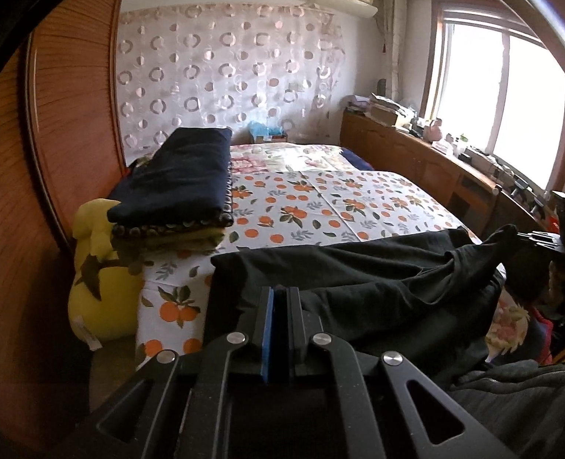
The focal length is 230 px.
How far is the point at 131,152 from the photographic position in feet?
5.363

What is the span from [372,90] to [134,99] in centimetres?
223.5

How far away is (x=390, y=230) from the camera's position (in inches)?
13.91

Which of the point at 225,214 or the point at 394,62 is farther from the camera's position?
the point at 394,62

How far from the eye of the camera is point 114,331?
275 mm

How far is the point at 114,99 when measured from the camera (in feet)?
2.523

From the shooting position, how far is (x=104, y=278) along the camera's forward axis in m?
0.301

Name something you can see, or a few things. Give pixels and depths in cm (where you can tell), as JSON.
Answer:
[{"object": "black garment", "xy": [361, 282]}, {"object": "yellow cushion", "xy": [98, 282], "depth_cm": 29.3}, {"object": "window", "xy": [501, 95]}, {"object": "navy folded blanket", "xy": [184, 179], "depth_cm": 27.4}, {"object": "wooden wardrobe", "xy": [47, 167]}]

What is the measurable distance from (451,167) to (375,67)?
141.9cm

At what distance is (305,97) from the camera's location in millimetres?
1824

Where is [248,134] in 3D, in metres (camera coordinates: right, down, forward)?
(-0.301, -0.845, 1.908)

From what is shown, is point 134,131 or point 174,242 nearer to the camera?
point 174,242

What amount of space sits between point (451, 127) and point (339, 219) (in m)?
1.709

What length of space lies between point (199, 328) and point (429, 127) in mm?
1942

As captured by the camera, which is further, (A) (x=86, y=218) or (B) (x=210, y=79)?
(B) (x=210, y=79)

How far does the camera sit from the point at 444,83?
1.303 m

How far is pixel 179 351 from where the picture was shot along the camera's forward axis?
6.75 inches

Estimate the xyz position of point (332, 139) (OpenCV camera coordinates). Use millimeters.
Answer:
(500, -907, 2149)
